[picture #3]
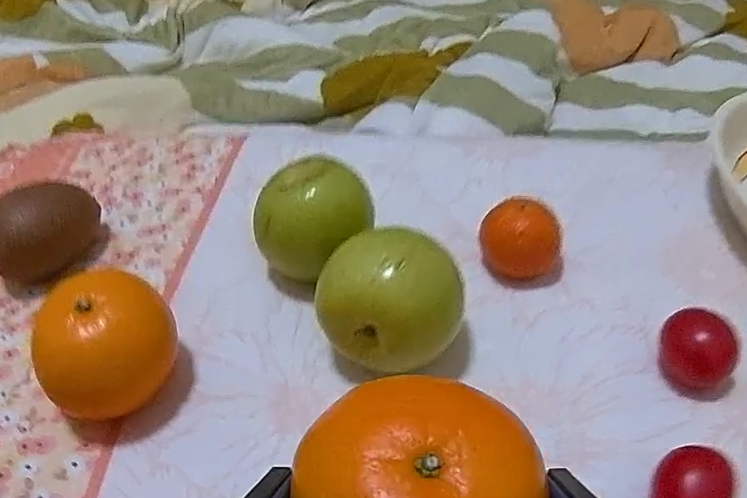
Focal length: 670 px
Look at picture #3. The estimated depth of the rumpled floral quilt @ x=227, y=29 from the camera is 33.6 inches.
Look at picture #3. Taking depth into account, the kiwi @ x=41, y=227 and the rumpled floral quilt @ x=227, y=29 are 27.0 inches apart.
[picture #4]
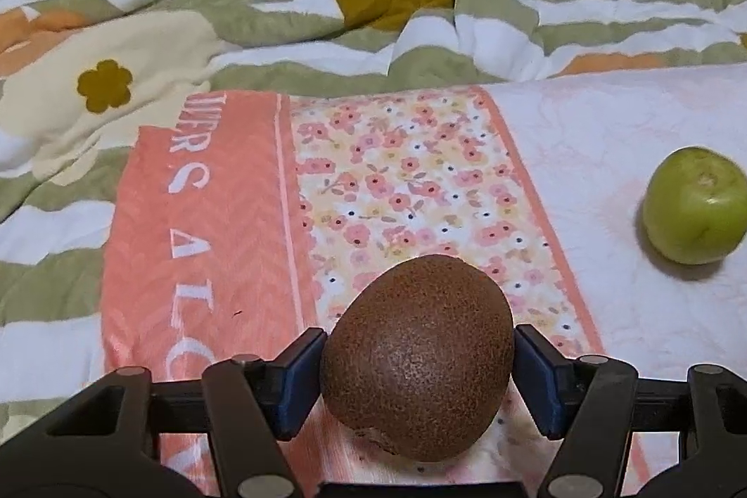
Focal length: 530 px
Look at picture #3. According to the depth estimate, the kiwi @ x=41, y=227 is 11.0 inches from the camera.
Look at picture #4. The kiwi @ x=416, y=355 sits 4.9 inches from the camera.
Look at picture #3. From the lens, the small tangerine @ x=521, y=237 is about 10.8 inches away.
